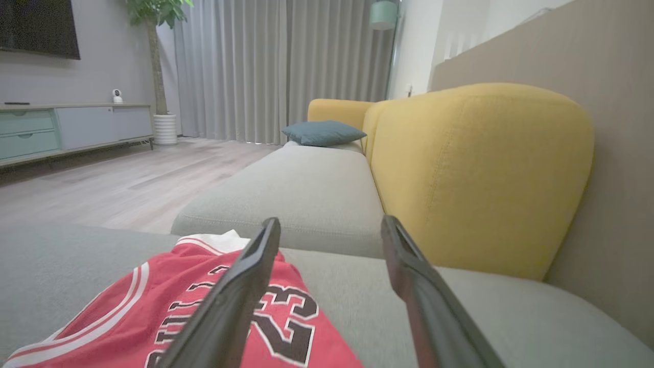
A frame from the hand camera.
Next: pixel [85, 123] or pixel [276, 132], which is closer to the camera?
Pixel [85, 123].
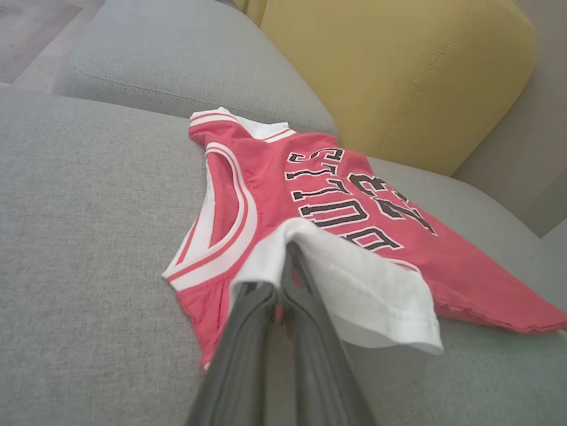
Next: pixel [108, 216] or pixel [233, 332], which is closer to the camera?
Pixel [233, 332].
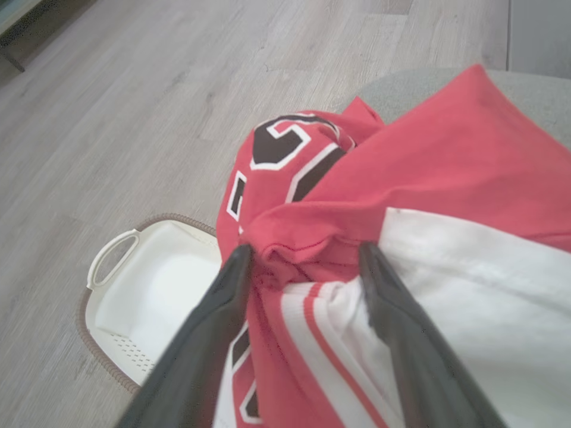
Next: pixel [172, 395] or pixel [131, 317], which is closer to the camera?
Pixel [172, 395].
